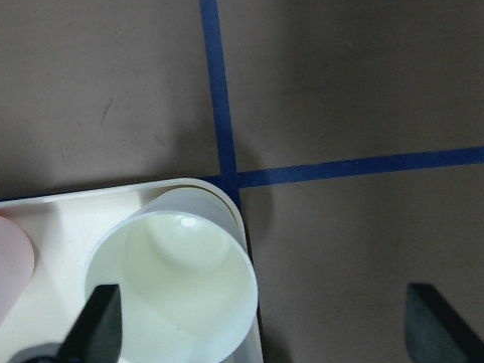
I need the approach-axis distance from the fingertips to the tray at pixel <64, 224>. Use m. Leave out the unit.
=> 0.113
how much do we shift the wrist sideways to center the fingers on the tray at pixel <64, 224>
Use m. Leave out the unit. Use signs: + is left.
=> +0.111
